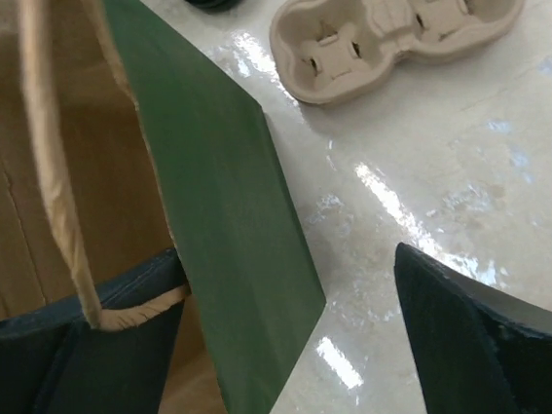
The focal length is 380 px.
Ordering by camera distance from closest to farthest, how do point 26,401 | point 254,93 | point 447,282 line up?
point 26,401 < point 447,282 < point 254,93

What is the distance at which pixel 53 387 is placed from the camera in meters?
0.069

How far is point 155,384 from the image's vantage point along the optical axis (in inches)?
4.59

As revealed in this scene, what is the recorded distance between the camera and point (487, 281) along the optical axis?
35.2 cm

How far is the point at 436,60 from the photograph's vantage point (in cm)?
32.9

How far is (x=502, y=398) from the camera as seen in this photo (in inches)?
2.79

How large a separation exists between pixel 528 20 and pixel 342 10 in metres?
0.179

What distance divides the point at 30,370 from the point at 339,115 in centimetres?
36.6

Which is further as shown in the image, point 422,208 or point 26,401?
point 422,208

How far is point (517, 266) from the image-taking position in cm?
34.6

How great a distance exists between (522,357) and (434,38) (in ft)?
1.177

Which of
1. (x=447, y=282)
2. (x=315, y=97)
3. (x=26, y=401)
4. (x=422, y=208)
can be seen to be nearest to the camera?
(x=26, y=401)

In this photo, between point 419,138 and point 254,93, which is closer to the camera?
point 419,138

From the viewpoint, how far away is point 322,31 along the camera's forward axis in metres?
0.373

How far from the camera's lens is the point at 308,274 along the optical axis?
348 mm

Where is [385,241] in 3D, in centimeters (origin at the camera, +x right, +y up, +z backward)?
(10.9, -3.4, -37.7)

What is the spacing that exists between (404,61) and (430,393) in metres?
0.346

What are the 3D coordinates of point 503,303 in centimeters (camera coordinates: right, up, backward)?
(5.3, -2.2, -8.6)

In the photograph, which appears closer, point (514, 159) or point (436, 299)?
point (436, 299)

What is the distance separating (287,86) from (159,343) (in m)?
0.275

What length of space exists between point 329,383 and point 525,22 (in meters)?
0.402

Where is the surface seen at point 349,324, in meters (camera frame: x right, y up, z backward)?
(0.075, -0.118, -0.382)

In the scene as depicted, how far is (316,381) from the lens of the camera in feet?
1.272
